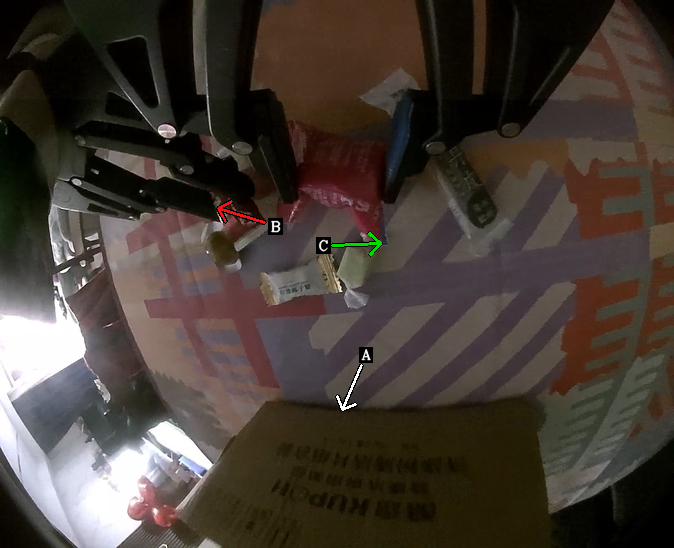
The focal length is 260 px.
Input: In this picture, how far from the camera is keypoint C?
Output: 0.123 m.
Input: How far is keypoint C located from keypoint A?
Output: 0.155 m.
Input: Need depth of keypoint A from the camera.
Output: 0.197 m.
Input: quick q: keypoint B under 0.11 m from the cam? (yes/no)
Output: No.
